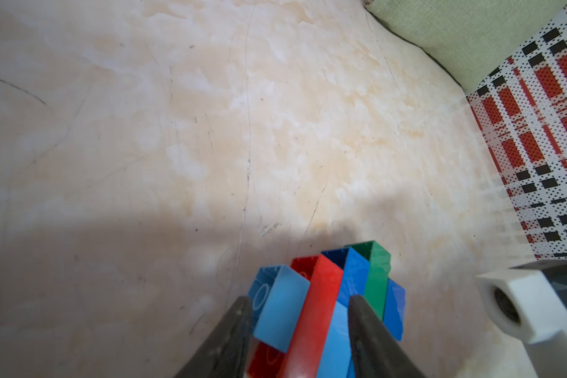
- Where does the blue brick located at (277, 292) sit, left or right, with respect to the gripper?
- left
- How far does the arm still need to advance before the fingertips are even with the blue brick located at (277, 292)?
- 8 millimeters
